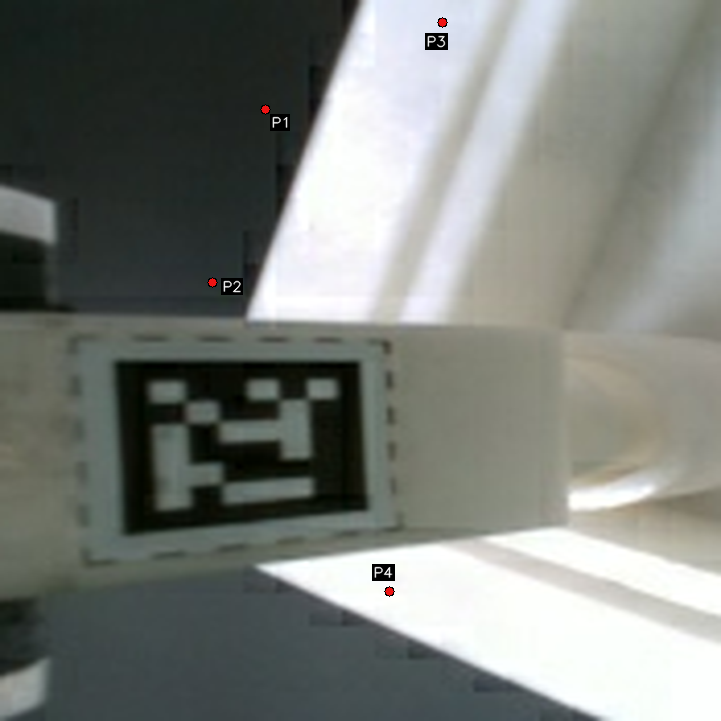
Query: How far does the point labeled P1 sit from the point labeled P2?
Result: 4.8 cm.
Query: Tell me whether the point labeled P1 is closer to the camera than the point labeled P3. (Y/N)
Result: N.
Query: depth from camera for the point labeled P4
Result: 13.2 cm.
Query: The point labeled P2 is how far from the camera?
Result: 19.5 cm.
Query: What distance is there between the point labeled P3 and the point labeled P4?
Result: 11.2 cm.
